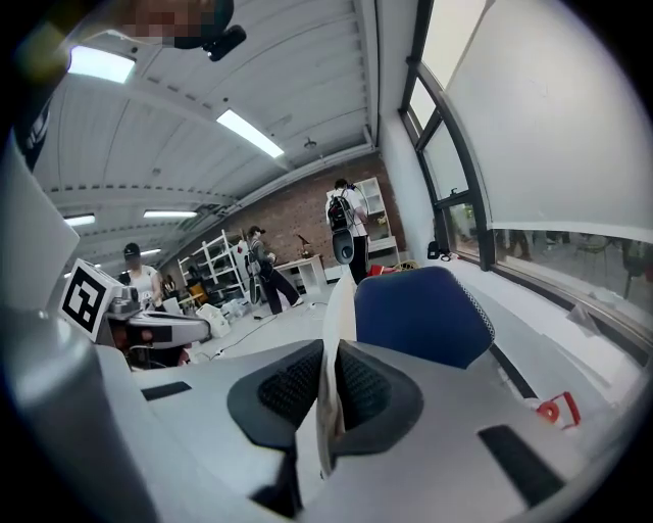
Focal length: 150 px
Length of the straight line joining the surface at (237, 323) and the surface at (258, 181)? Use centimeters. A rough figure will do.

approx 334 centimetres

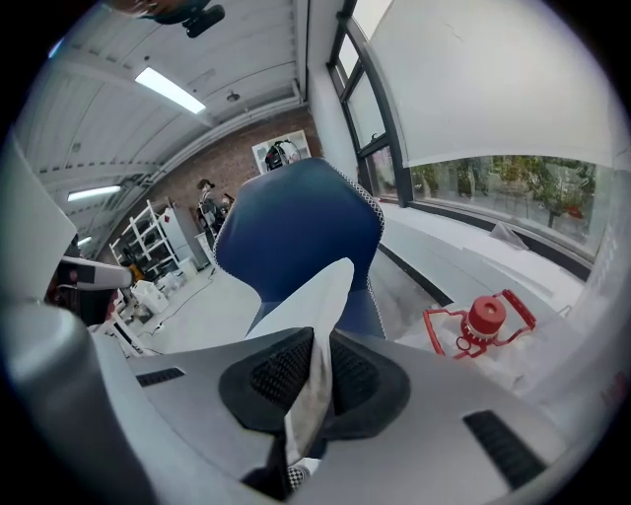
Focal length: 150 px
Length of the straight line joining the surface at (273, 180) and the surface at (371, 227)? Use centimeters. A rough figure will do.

approx 28 centimetres

